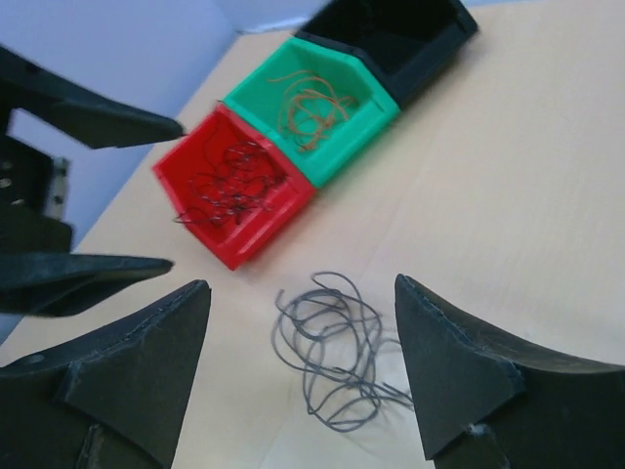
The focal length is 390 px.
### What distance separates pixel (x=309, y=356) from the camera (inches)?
roughly 13.0in

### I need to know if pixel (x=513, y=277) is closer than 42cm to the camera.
yes

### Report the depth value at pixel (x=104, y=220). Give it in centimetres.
roughly 63.0cm

